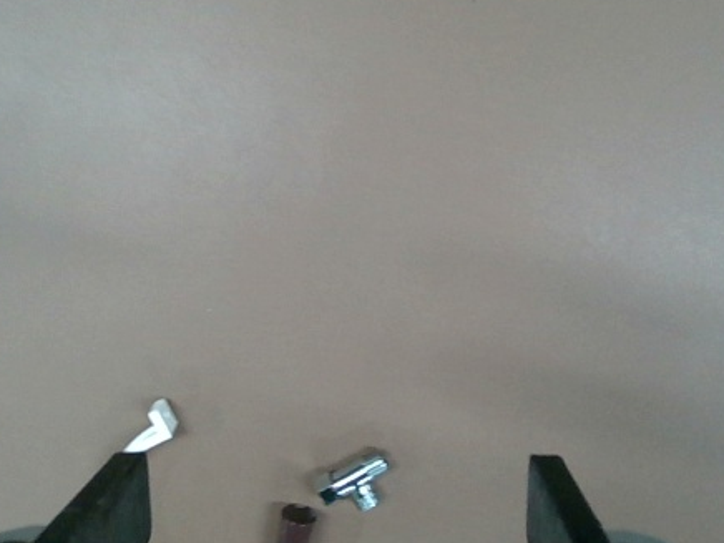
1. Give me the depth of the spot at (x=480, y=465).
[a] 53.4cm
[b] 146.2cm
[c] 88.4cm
a
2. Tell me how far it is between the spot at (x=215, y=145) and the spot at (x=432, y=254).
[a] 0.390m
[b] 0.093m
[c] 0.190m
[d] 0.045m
c
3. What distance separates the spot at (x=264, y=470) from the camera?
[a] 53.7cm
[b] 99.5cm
a
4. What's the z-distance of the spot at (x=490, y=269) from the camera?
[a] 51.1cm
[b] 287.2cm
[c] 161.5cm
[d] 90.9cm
a
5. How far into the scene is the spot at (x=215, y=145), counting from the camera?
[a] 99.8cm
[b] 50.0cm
b
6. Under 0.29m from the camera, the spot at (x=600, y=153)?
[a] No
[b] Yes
a
